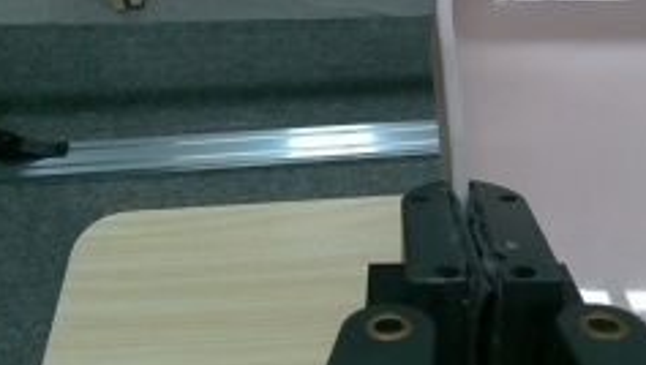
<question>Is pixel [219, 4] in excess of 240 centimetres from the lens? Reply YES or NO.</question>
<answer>NO</answer>
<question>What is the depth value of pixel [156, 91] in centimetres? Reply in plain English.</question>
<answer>From the lens, pixel [156, 91] is about 132 centimetres away.</answer>
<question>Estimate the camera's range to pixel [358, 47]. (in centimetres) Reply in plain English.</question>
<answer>Pixel [358, 47] lies at roughly 140 centimetres from the camera.</answer>
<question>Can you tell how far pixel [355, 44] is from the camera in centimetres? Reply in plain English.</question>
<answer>From the look of it, pixel [355, 44] is 141 centimetres from the camera.</answer>
